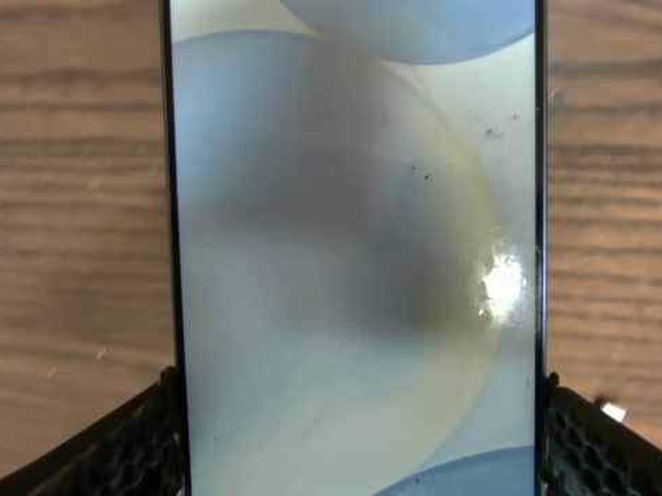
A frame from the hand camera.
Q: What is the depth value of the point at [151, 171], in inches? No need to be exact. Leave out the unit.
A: 5
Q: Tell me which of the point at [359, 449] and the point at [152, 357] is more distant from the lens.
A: point at [152, 357]
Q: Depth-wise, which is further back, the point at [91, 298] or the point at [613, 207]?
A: point at [91, 298]
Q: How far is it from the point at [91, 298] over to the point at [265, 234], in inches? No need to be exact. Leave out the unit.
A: 4
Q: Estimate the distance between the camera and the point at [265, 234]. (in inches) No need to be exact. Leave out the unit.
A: 3
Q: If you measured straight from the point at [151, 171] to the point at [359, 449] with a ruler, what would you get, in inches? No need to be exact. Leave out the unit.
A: 4
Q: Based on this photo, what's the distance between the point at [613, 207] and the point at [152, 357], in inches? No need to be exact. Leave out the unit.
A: 6
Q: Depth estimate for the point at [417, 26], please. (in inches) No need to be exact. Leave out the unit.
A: 3
